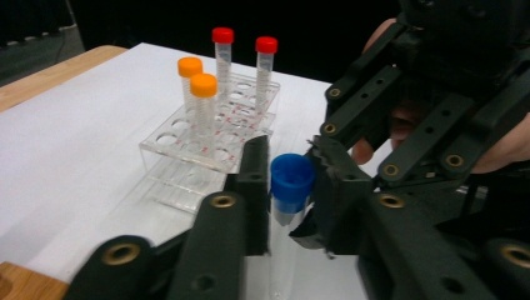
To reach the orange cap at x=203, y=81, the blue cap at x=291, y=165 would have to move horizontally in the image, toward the left.
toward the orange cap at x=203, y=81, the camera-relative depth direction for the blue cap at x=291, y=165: farther
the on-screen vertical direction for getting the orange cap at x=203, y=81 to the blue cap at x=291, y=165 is down
